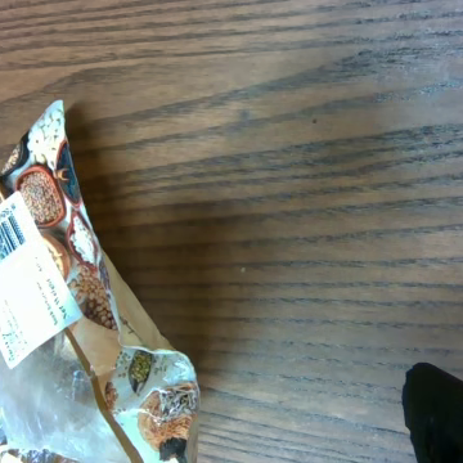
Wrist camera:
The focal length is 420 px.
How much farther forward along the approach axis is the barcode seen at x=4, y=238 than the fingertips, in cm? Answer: About 5.5 cm.
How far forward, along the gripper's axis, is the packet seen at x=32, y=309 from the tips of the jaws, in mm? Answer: About 41 mm.
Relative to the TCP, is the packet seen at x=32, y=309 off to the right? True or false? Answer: False.
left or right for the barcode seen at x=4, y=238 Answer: Left.
